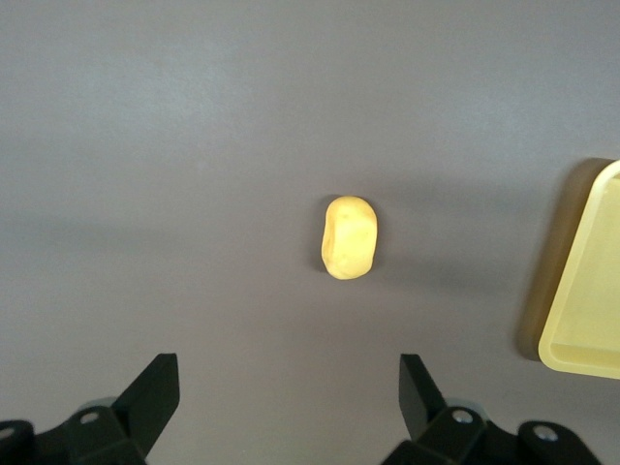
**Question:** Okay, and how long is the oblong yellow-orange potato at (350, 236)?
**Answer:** Approx. 91 mm

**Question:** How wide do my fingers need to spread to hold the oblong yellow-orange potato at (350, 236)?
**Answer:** Approx. 56 mm

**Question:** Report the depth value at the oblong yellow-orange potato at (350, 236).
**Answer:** Approx. 395 mm

